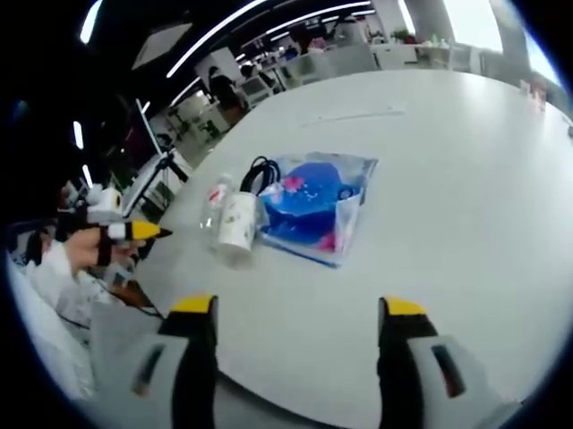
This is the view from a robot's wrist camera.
Depth of the surface at 267,355 from the viewer in metres? Tell me briefly.
0.173 metres from the camera.
Tell me how far it is between the surface at 379,252 and the surface at 273,235. Answer in metres. Tell me briefly.
Around 0.147 metres, point to point.
What depth would a depth sensor at the camera report for the surface at 430,238 in metres? Tell me briefly.
0.177 metres or so.
In this picture, how far from the camera is the surface at 163,139 in metres? Tell me briefly.
Approximately 4.260 metres.
How far into the scene is the surface at 273,235, counting from the camera in metres? Answer in a sentence.
The camera is 0.270 metres from the surface at 273,235.
is the surface at 379,252 nearer to camera compared to the surface at 168,108
(Y/N)
Y
